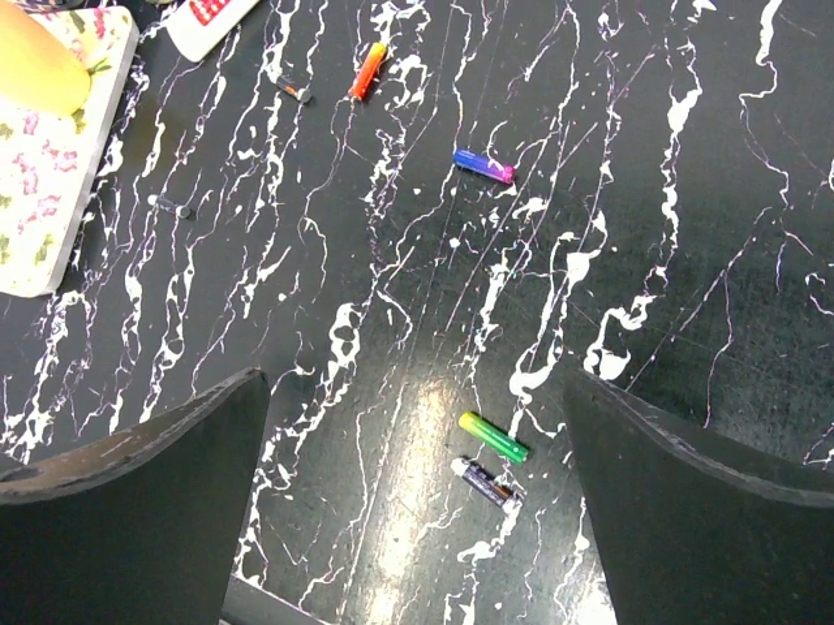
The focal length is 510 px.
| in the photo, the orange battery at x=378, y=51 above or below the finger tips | above |
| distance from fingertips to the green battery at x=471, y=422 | 16.0cm |
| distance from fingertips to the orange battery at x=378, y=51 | 31.8cm |
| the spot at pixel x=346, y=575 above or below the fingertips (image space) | below |
